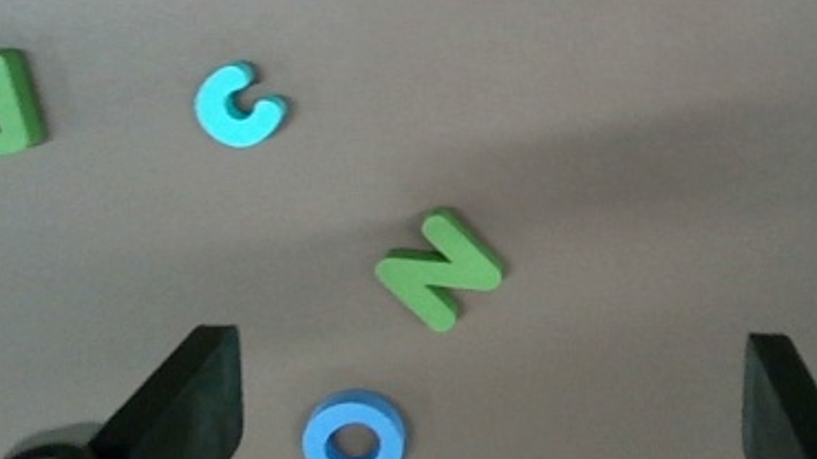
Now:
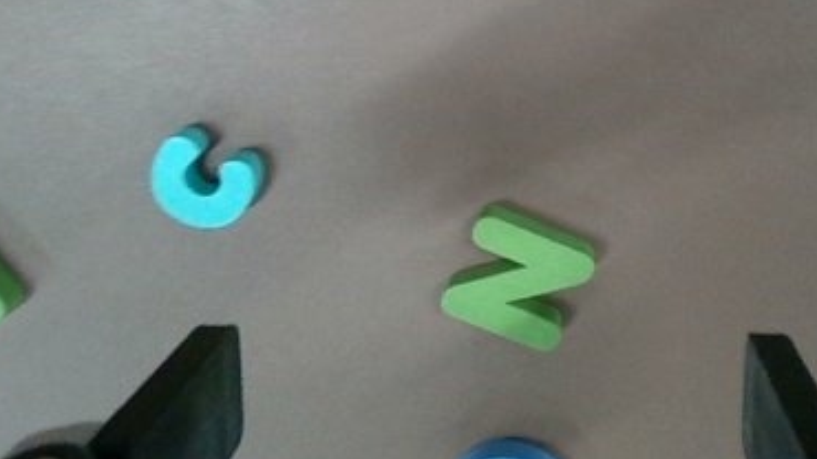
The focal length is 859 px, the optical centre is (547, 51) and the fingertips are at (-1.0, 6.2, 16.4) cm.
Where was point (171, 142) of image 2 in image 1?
[227, 69]
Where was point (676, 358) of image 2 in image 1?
[528, 371]
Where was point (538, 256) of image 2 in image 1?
[463, 258]
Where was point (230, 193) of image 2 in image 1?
[253, 124]
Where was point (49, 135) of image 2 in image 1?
[128, 25]
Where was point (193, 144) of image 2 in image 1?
[244, 77]
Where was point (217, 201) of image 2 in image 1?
[240, 126]
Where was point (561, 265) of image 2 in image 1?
[477, 271]
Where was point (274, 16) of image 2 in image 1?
[348, 8]
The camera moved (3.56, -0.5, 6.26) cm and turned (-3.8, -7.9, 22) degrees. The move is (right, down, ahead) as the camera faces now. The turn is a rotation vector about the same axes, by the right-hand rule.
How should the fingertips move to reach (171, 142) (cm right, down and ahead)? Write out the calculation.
Match in image 1: (227, 69)
Lens distortion: small
Without the rotation = (227, 69) rotated by (3.8, 7.9, -22) degrees = (372, 105)
Disparity in x = 372 − 171 = 201 px
Pixels from centre = 372 − 547 = -175 px
Depth = (focal length × move right − pixels from centre × move ahead) / disparity = (859 × 3.56 − (-175) × 6.26) / 201 = (3058.04 − (-1095.5)) / 201 = 4153.54 / 201 = 20.7 cm
Right of the camera = (x − centre x) × depth / focal length = (171 − 547) × 20.7 / 859 = -9.1 cm
Down from the camera = (y − centre y) × depth / focal length = (142 − 51) × 20.7 / 859 = 2.2 cm
From the fingertips = (right, down, depth) − fingertips = (-9.1, 2.2, 20.7) − (-1.0, 6.2, 16.4) = (-8.1, -4.0, 4.3) cm
Would closing now pinch that exact spot? no
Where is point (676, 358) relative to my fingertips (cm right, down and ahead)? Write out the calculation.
Match in image 1: (528, 371)
Lens distortion: small
Without the rotation = (528, 371) rotated by (3.8, 7.9, -22) degrees = (753, 275)
Disparity in y = 275 − 358 = -83 px
Pixels from centre = 275 − 51 = 224 px
Depth = (focal length × move down − pixels from centre × move ahead) / disparity = (859 × (-0.5) − 224 × 6.26) / (-83) = (-429.5 − 1402.24) / (-83) = -1831.74 / (-83) = 22.1 cm
Right of the camera = (x − centre x) × depth / focal length = (676 − 547) × 22.1 / 859 = 3.3 cm
Down from the camera = (y − centre y) × depth / focal length = (358 − 51) × 22.1 / 859 = 7.9 cm
From the fingertips = (right, down, depth) − fingertips = (3.3, 7.9, 22.1) − (-1.0, 6.2, 16.4) = (4.3, 1.7, 5.7) cm
Would closing now pinch that exact spot? no
